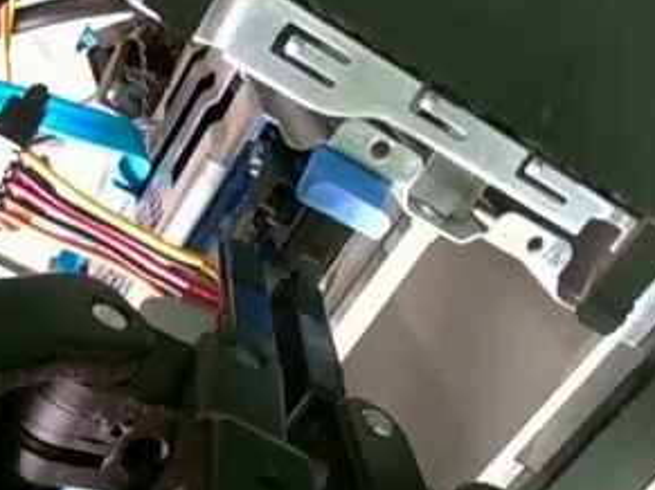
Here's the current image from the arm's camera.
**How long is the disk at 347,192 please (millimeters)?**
18 millimeters

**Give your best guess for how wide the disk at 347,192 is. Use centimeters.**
1 centimeter

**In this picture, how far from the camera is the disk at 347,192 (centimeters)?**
15 centimeters

